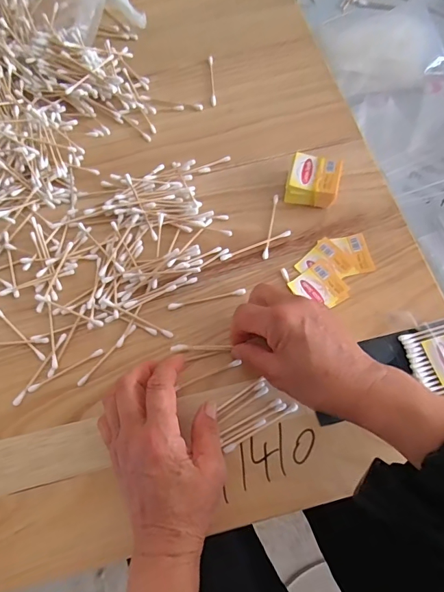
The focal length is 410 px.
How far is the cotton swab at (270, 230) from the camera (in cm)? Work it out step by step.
Edge pixels: (276, 194), (264, 259)
Physical size ~ 6.5 cm
Apparent size = sqrt((276 - 264)**2 + (259 - 194)**2) = 66 px
Depth = focal length * physical size / apparent size = 410 * 6.5 / 66 = 40.4 cm
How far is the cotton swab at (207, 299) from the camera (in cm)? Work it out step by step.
Edge pixels: (167, 308), (246, 291)
Physical size ~ 7.5 cm
Apparent size = sqrt((246 - 167)**2 + (308 - 291)**2) = 81 px
Depth = focal length * physical size / apparent size = 410 * 7.5 / 81 = 38.0 cm
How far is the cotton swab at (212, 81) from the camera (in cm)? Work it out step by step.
Edge pixels: (210, 55), (213, 107)
Physical size ~ 5.9 cm
Apparent size = sqrt((213 - 210)**2 + (107 - 55)**2) = 52 px
Depth = focal length * physical size / apparent size = 410 * 5.9 / 52 = 46.5 cm
